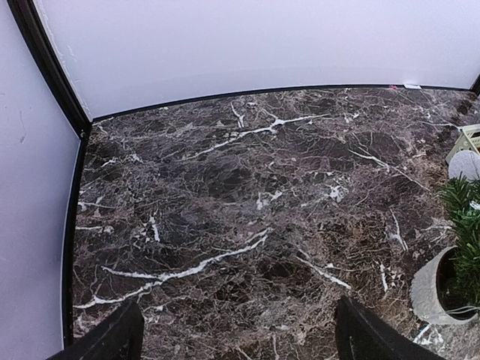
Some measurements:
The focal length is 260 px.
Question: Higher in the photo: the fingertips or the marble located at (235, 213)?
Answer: The marble located at (235, 213)

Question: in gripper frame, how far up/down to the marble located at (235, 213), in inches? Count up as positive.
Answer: -3.7

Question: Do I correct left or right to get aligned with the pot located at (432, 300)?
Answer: right

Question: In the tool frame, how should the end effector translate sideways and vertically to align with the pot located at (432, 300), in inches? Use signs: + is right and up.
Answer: 8.9, -4.9

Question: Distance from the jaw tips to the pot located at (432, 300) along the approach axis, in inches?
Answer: 3.1

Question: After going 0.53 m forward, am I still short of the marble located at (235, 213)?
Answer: No

